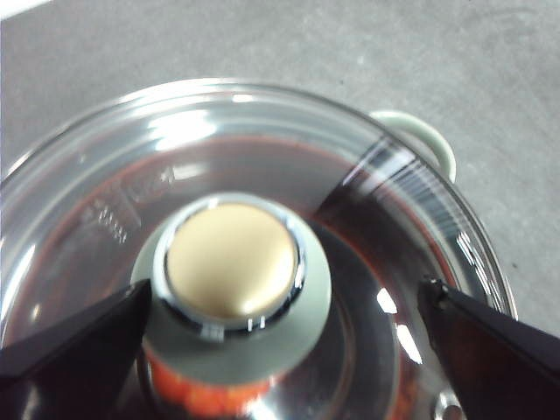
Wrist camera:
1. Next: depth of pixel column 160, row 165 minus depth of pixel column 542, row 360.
13.5 centimetres
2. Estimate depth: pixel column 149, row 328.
12.6 centimetres
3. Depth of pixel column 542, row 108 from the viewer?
41.4 centimetres
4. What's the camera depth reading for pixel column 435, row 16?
46.8 centimetres
